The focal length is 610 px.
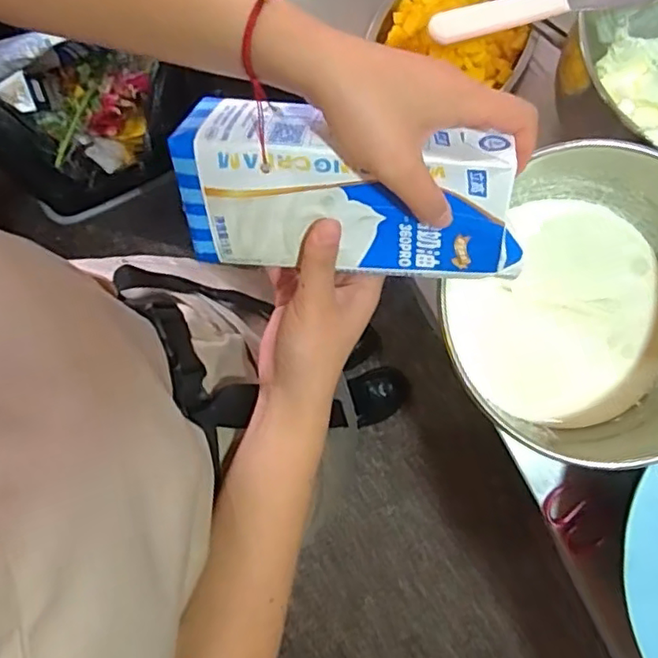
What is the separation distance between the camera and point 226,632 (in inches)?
15.12

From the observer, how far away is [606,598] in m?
0.589

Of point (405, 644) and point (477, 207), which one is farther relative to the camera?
point (405, 644)

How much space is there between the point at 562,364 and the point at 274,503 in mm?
301

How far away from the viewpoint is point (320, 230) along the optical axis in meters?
0.368

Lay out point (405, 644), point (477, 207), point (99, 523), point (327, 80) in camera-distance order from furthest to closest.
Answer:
point (405, 644) → point (477, 207) → point (327, 80) → point (99, 523)

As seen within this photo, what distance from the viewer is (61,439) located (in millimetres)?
259

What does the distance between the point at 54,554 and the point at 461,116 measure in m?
0.257

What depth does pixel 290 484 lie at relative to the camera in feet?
1.311

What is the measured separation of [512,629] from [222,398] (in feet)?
3.888

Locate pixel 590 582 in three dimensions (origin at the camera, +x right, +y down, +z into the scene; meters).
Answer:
(0.257, 0.241, 0.595)

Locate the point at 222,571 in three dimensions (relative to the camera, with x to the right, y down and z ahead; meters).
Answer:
(-0.057, 0.138, 0.395)

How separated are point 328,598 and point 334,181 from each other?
50.07 inches

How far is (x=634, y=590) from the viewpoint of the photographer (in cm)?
48.2

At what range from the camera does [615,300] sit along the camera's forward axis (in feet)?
1.772

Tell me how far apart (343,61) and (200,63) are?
8.4cm

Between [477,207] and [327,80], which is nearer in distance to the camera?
[327,80]

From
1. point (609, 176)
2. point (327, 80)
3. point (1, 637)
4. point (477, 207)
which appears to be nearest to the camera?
point (1, 637)

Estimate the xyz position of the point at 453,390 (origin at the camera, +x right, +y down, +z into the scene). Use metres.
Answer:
(0.281, 0.127, 1.335)

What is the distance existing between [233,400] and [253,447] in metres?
0.044

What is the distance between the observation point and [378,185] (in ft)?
1.124

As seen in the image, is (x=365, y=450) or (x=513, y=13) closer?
(x=513, y=13)

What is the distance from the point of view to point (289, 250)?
1.277ft
